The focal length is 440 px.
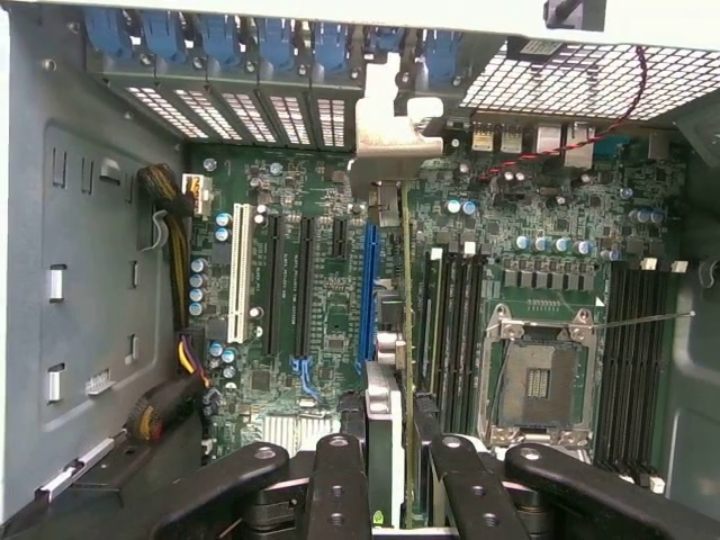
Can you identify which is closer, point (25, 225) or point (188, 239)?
point (25, 225)

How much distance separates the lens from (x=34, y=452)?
15.7 cm

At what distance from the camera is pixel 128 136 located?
21.1 centimetres

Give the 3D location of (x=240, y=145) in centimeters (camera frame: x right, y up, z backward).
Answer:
(-7.5, 8.2, -28.0)

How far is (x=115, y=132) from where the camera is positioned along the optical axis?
19.8cm

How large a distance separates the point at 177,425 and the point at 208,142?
0.557 feet

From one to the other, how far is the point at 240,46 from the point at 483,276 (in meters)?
0.195

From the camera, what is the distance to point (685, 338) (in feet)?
0.950

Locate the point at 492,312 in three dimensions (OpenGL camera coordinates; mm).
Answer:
(87, -24, -289)

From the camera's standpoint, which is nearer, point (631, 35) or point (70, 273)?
point (631, 35)

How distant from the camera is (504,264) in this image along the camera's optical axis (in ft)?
0.947

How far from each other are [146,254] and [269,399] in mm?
118

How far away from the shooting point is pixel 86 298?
0.602 feet

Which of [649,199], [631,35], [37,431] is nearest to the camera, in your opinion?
[631,35]

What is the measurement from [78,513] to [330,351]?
0.511 ft

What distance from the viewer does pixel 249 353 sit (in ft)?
0.933

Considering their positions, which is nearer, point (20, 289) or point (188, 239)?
point (20, 289)

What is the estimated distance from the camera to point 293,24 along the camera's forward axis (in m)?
0.164

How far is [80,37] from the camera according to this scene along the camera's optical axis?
0.167 meters

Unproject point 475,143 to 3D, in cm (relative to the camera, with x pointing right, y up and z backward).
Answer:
(7.1, 8.1, -27.0)

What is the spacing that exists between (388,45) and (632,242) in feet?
0.710

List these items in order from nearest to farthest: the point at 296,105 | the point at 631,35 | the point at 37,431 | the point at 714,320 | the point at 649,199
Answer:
the point at 631,35 < the point at 37,431 < the point at 296,105 < the point at 714,320 < the point at 649,199

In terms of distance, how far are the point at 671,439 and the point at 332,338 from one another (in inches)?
9.30
